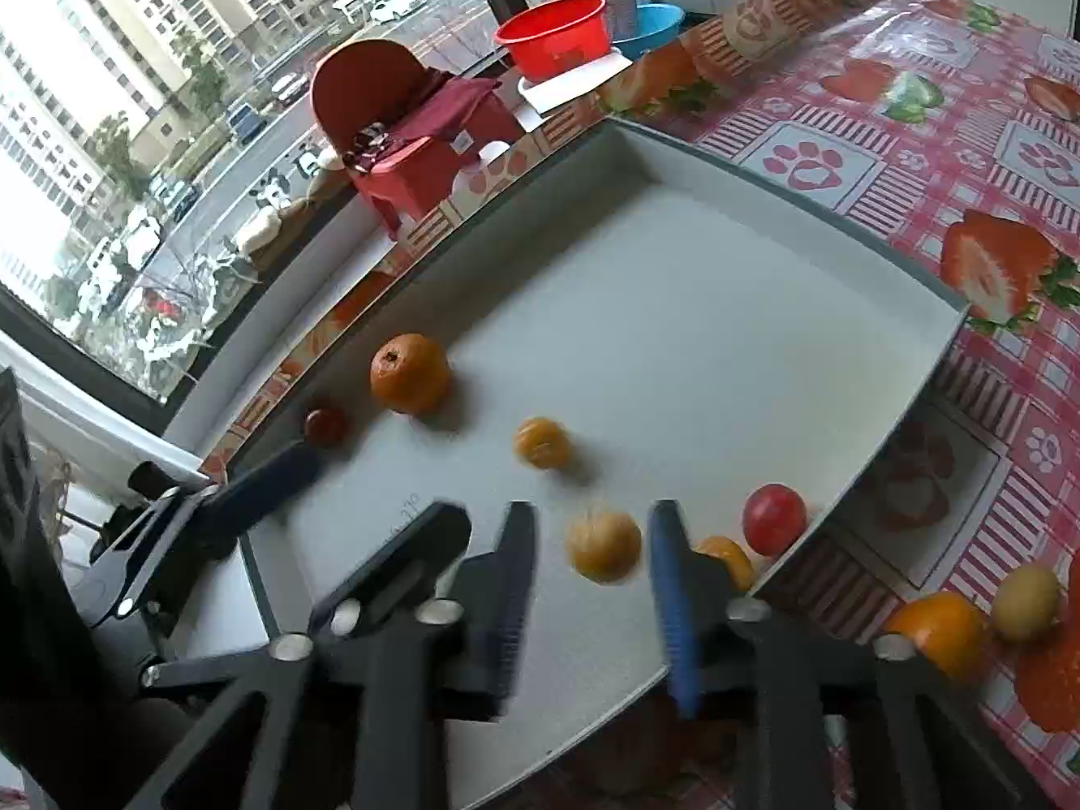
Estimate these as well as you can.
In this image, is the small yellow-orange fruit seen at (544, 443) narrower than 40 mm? Yep
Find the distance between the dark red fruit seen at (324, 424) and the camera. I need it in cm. 23.1 cm
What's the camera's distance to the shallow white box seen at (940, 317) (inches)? 6.1 in
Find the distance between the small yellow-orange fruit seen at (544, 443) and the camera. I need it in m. 0.192 m
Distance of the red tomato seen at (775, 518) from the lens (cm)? 14.8 cm
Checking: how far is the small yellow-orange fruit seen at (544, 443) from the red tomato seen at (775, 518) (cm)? 9.1 cm
